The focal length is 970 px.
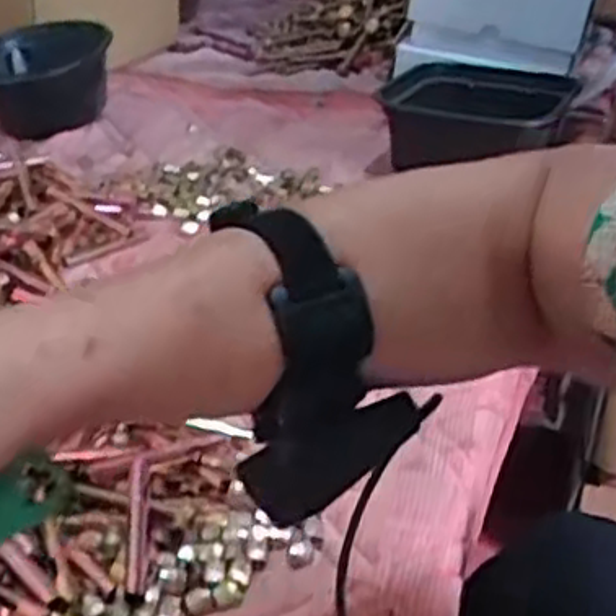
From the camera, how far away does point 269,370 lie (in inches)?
13.24

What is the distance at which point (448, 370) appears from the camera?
393 mm

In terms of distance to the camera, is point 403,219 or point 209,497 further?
point 209,497

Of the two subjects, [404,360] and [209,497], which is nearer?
[404,360]

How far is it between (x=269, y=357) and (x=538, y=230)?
4.82 inches

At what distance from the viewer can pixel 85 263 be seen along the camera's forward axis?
0.77m

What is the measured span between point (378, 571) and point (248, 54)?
0.87 metres

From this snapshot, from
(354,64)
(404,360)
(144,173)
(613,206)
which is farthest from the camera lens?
(354,64)

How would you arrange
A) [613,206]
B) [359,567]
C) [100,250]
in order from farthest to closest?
[100,250]
[359,567]
[613,206]

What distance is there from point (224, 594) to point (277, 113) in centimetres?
65.8

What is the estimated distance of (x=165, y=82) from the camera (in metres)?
1.13

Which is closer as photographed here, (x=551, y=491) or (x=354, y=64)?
(x=551, y=491)

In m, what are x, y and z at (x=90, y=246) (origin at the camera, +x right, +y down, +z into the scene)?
(-0.180, -0.051, 0.793)

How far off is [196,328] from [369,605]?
0.25 meters

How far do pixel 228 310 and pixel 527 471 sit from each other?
0.77 metres

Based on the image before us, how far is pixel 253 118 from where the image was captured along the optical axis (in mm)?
1053

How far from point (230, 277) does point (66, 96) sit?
75.6 centimetres

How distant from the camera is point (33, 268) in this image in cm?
74.6

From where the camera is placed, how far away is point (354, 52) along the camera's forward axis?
122.7 centimetres

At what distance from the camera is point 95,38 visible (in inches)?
38.99

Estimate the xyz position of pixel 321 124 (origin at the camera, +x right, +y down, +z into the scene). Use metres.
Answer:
(0.015, -0.198, 1.044)

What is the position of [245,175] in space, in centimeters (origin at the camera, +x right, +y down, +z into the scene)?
(-5.9, -12.5, 90.8)

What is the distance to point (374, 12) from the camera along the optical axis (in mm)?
1252
